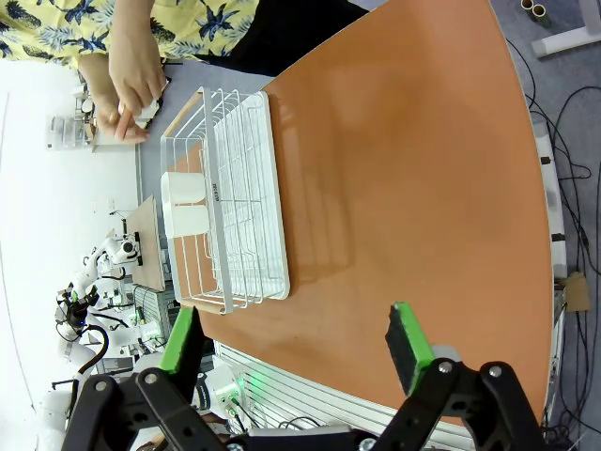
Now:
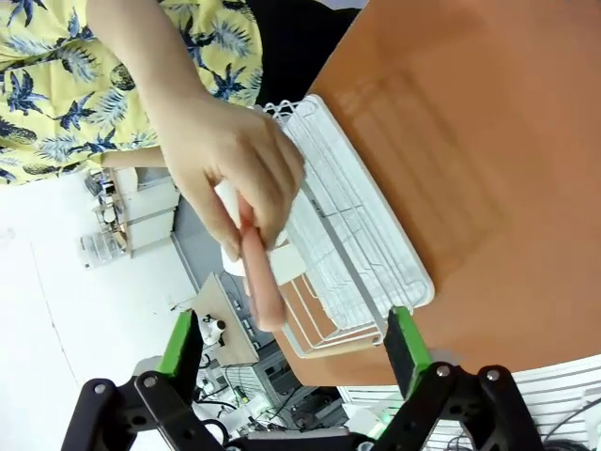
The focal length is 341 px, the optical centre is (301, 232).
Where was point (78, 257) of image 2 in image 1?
[44, 135]
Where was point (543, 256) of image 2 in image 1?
[372, 307]
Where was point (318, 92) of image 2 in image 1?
[268, 93]
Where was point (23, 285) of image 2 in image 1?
out of view
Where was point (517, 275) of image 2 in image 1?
[349, 312]
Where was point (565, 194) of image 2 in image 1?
[406, 269]
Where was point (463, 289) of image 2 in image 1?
[309, 302]
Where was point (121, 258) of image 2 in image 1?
[83, 149]
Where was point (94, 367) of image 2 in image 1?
[21, 244]
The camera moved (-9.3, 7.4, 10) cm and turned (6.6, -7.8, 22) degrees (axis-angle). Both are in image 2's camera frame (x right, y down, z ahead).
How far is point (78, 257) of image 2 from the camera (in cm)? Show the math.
Match in image 1: (44, 135)
Lens distortion: too large to triangulate
Estimated depth ~ 403.5 cm
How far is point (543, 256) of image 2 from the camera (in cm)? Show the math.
Match in image 1: (372, 307)
Lens distortion: too large to triangulate
Estimated depth ~ 35.0 cm
